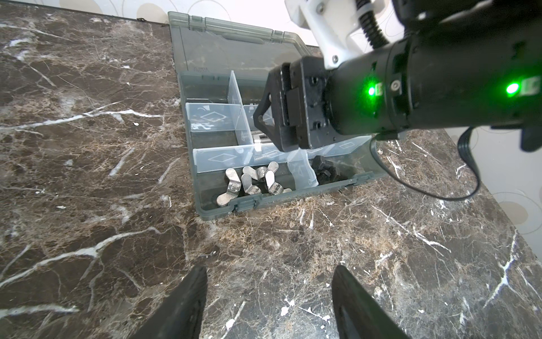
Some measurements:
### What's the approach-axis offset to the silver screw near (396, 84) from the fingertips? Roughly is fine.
62 mm along the approach axis.

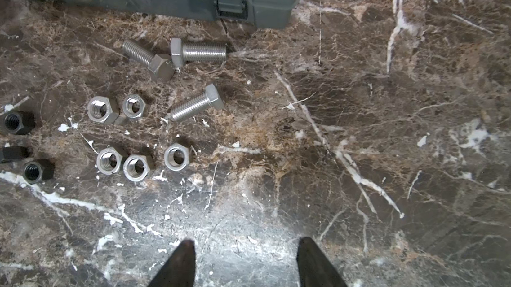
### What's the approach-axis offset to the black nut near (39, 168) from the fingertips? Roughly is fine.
101 mm along the approach axis.

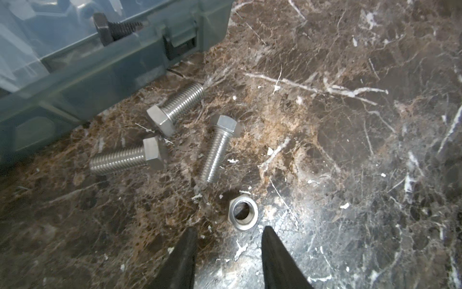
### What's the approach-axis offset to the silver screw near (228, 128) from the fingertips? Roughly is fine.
53 mm along the approach axis.

